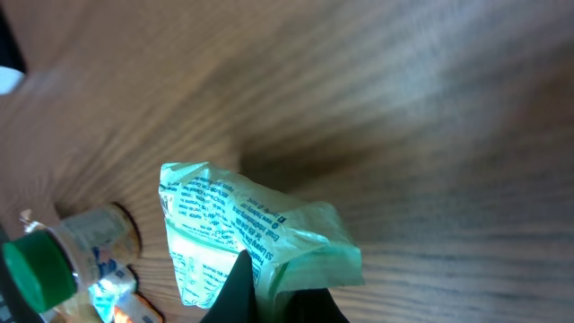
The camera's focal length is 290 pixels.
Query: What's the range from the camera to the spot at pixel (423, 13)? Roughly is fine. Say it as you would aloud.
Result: eleven centimetres
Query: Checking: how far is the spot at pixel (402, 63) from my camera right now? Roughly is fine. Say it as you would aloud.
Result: twelve centimetres
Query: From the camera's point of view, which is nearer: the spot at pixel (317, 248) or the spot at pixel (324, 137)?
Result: the spot at pixel (317, 248)
